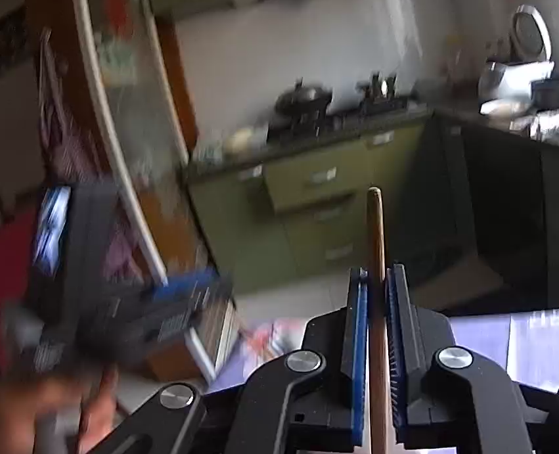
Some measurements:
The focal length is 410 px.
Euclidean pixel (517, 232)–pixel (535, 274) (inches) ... 6.9
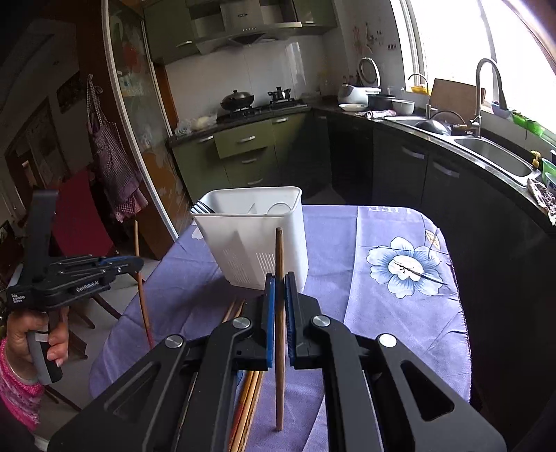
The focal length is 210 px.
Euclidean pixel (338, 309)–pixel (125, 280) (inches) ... 73.7
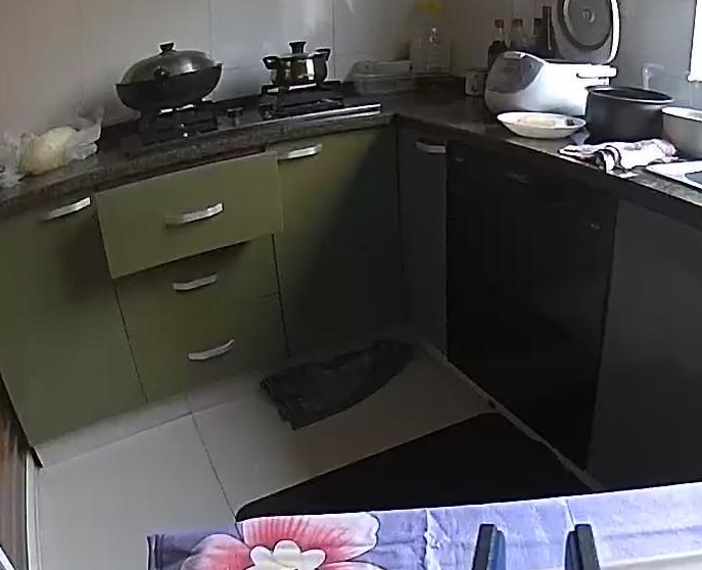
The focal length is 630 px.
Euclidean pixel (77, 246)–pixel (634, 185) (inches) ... 52.6
